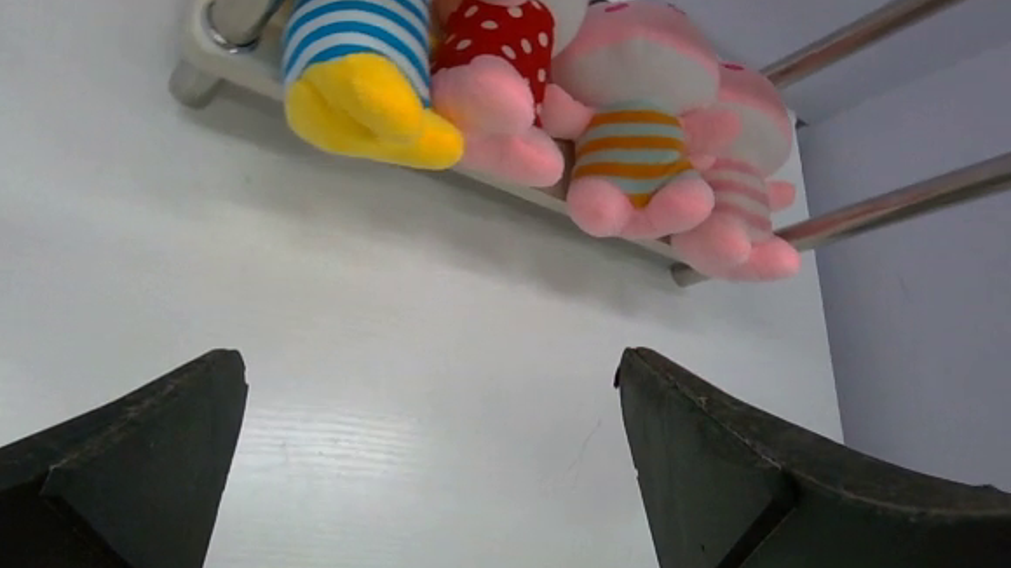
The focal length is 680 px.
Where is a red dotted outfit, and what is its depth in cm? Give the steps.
Position in the image: (516, 33)
Edge pixels: (449, 17), (548, 68)
Span in the image = sqrt((548 - 449)^2 + (68 - 17)^2) = 111 px
Real span: about 6.2 cm
Distance from the camera = focal length * real span / span in the image = 680 * 6.2 / 111 = 38.0 cm
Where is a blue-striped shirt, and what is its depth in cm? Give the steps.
Position in the image: (377, 14)
Edge pixels: (284, 30), (427, 30)
Span in the image = 427 - 284 = 143 px
Real span: about 6.7 cm
Distance from the camera = focal length * real span / span in the image = 680 * 6.7 / 143 = 31.9 cm
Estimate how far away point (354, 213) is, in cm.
44.0
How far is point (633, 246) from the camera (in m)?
0.616
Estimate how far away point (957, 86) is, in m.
0.813
